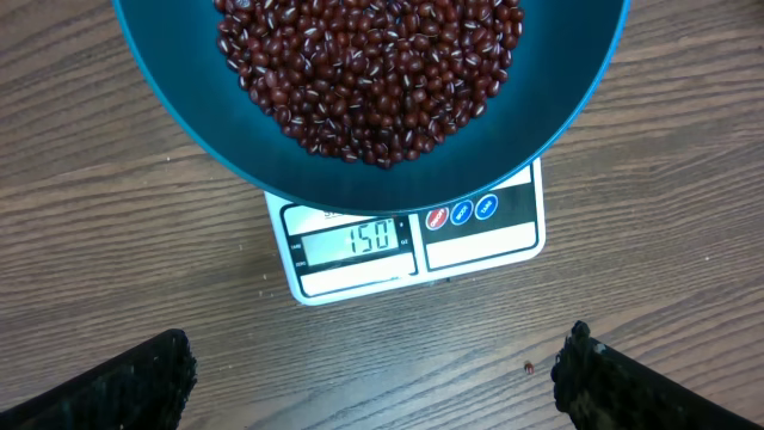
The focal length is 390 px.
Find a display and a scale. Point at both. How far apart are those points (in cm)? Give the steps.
Display: at (370, 238), depth ≈ 22.0 cm
Scale: at (353, 256), depth ≈ 22.1 cm
Gap across the image ≈ 1.4 cm
Depth gap = 22.1 − 22.0 = 0.1 cm
Total distance = √(gap across the image² + depth gap²) = √(1.4² + 0.1²) = 1.4 cm
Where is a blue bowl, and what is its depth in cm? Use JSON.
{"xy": [568, 41], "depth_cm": 15.0}
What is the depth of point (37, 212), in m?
0.22
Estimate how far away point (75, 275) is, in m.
0.23
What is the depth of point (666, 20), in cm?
23.4
